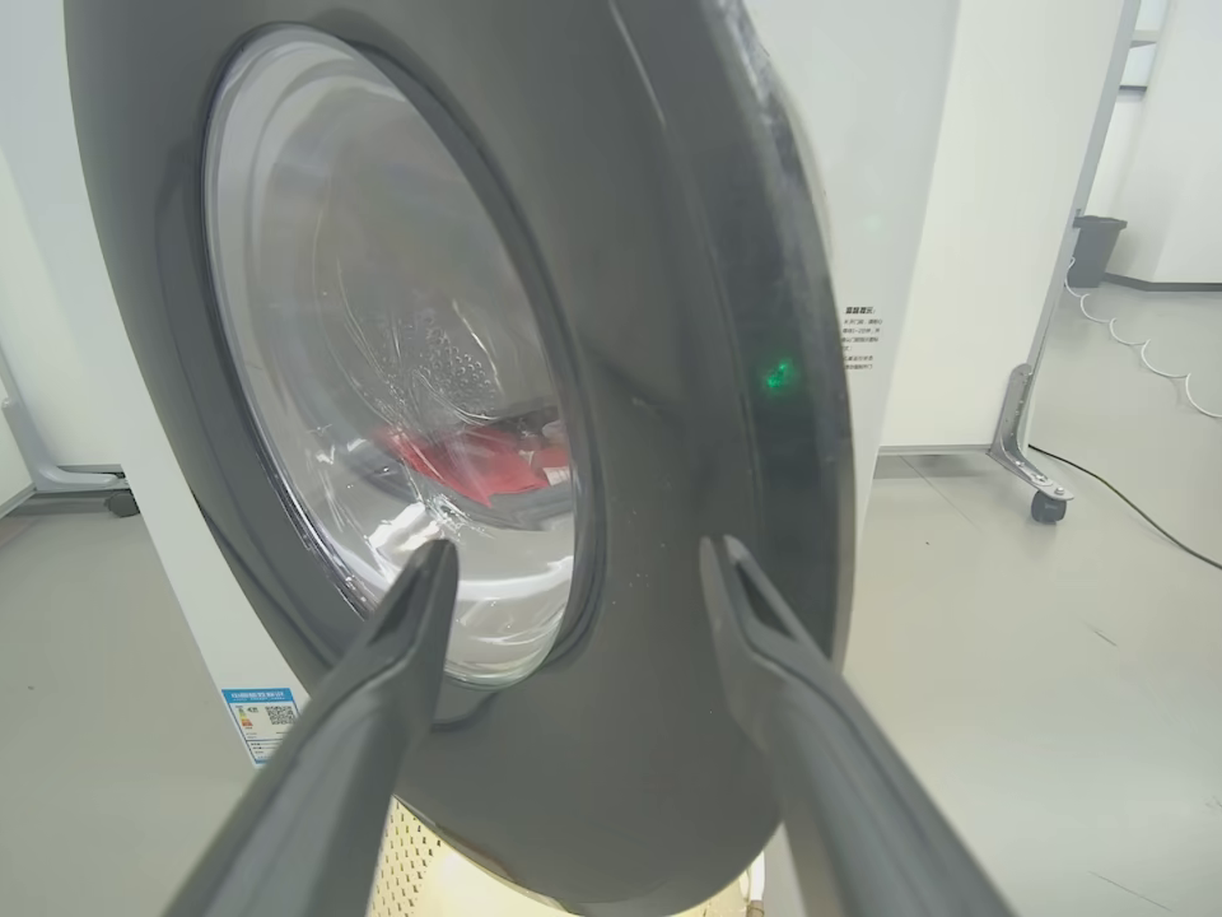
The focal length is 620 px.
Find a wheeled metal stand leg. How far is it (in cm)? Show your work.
Pixel: (1052, 498)
Edge pixels: (1005, 392), (1045, 522)
Apparent span = sqrt((1045 - 1005)^2 + (522 - 392)^2) = 136 px
Actual span: about 22.7 cm
Depth = focal length * actual span / apparent span = 620 * 22.7 / 136 = 103.5 cm
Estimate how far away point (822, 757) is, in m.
0.064
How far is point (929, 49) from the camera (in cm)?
33.8
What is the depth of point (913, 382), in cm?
102.8
